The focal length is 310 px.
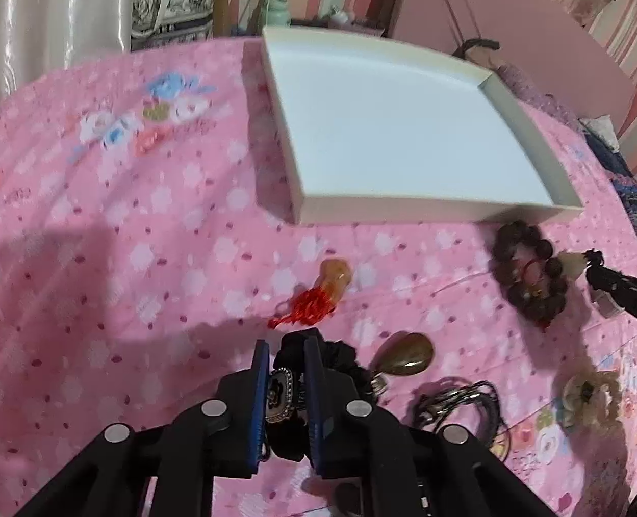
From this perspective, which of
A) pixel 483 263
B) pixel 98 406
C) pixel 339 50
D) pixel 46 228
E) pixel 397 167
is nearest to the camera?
pixel 98 406

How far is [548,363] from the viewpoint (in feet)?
0.659

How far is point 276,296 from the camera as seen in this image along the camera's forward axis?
0.585ft

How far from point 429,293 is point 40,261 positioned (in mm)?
257

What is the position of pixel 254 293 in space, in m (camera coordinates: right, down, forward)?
(-0.036, 0.020, 0.175)

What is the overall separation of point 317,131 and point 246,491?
0.840ft

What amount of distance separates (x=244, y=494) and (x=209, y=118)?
10.20 inches

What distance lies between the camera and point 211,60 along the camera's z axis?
0.262 metres

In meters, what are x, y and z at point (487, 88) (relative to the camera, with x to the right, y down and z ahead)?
(0.254, -0.248, 0.365)

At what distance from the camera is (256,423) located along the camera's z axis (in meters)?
0.068

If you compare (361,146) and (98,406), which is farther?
(361,146)

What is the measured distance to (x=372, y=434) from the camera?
2.50 inches

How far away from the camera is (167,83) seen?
0.225 meters

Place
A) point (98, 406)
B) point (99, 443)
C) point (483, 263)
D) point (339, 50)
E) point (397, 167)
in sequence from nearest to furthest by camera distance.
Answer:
1. point (99, 443)
2. point (98, 406)
3. point (483, 263)
4. point (397, 167)
5. point (339, 50)

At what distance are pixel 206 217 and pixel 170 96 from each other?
5.23 inches

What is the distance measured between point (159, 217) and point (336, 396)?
15.6cm

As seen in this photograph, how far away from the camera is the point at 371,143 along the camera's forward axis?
0.254m

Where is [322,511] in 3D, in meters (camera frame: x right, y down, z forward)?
(0.006, 0.134, 0.128)

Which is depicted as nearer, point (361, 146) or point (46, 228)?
point (46, 228)

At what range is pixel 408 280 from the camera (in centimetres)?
20.3

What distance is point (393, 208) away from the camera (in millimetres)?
201

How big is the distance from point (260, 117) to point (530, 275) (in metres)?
0.270

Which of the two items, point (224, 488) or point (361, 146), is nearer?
point (224, 488)
